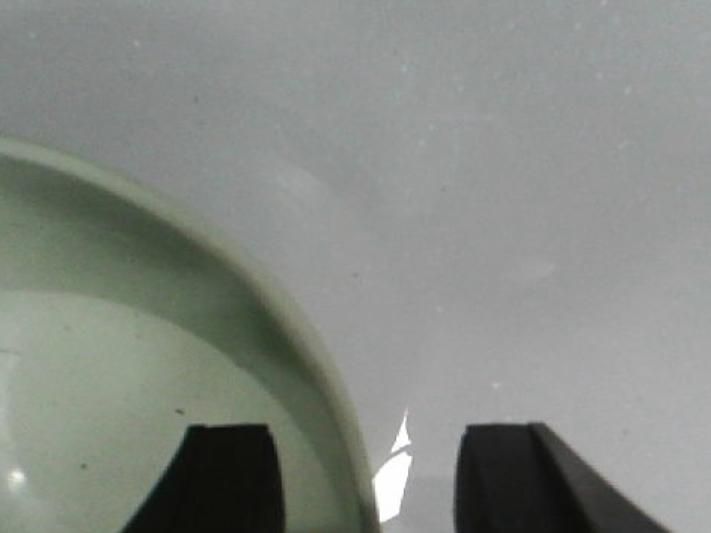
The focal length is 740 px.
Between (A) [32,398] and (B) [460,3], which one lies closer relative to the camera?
(B) [460,3]

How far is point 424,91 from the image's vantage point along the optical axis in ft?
0.534

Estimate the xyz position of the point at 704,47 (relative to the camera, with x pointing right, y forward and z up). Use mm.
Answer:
(72, 156, 45)

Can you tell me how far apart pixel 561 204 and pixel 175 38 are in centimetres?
9.3

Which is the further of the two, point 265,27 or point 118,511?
point 118,511

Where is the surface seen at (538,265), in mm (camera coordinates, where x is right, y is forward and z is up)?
(41, 166, 0)

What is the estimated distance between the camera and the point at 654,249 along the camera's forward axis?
16.3 cm

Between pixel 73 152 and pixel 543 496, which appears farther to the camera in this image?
pixel 73 152

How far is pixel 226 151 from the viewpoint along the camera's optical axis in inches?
6.64

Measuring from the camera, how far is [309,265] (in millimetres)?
171

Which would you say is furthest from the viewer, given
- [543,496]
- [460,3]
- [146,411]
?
[146,411]

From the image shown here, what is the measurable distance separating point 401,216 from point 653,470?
0.271 feet

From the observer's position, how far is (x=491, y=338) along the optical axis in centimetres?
17.0

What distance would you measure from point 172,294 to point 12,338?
4.1 centimetres

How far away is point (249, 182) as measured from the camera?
16.9cm

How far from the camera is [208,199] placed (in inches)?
6.72

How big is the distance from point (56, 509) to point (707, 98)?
178mm

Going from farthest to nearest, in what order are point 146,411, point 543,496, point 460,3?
point 146,411
point 460,3
point 543,496

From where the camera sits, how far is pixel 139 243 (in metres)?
0.168

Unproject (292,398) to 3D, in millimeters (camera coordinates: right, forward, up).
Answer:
(-15, 172, -31)

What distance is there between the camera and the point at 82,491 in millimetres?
184

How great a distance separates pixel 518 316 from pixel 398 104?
5.5cm

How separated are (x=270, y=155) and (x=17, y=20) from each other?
0.064 m
